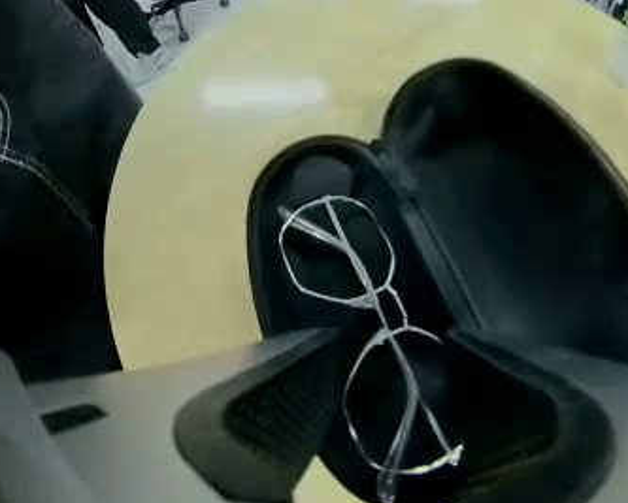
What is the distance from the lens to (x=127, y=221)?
0.183m

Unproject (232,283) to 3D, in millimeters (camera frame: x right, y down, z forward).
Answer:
(-43, 17, 157)

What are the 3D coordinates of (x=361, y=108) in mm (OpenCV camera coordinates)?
(29, -96, 174)

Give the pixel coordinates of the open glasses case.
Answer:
[542, 202]

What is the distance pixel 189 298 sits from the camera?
0.160 meters

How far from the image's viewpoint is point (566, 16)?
165 mm

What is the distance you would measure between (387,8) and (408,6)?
0.022 metres

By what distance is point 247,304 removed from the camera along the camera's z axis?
15.2cm

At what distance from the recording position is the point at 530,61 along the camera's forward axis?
159 millimetres

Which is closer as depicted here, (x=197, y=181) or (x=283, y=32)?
(x=197, y=181)

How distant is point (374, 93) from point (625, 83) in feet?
0.783

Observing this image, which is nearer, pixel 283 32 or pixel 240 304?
pixel 240 304

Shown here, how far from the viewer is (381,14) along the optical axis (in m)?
0.201

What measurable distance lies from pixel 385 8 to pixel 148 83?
5.361 feet

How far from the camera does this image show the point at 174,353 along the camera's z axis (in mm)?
153

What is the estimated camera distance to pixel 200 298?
158 millimetres

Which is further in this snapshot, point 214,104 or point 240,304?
point 214,104
